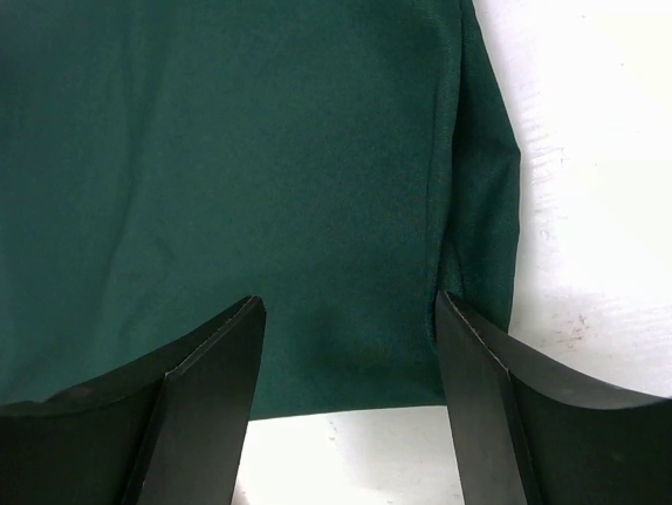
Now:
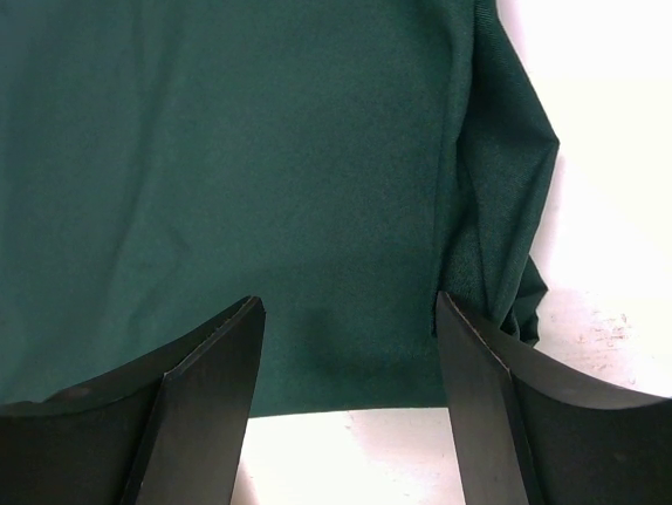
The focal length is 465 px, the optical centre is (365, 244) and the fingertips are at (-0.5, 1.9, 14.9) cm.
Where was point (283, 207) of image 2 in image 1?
[263, 217]
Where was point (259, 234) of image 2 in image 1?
[240, 244]
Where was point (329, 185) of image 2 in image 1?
[306, 195]
